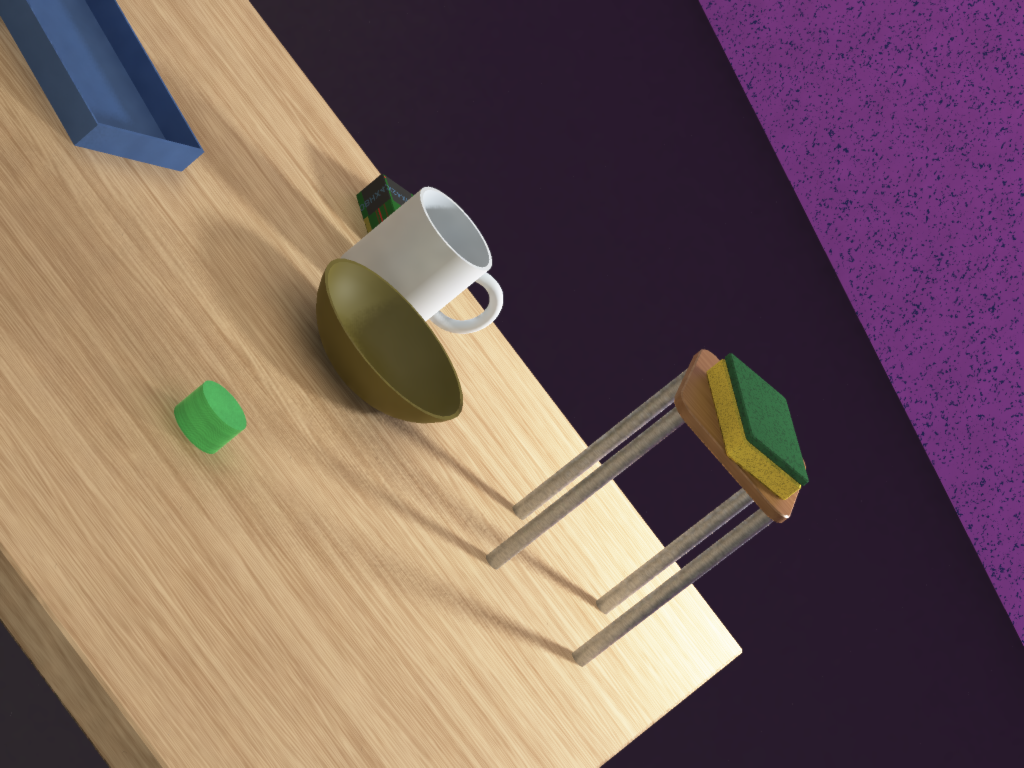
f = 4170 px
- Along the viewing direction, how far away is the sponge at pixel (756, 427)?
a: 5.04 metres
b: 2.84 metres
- b
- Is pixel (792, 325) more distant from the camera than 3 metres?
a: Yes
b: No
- a
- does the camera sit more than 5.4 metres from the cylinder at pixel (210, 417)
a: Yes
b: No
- b
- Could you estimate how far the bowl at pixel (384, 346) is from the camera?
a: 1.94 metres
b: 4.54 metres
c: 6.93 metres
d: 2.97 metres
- d
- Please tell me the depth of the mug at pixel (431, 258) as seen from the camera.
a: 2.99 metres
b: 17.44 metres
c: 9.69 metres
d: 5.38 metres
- a
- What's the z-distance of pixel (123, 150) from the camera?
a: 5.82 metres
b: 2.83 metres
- b
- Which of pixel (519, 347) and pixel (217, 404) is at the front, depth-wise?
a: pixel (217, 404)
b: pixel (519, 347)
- a
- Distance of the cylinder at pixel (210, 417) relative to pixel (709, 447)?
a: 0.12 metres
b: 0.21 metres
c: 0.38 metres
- c
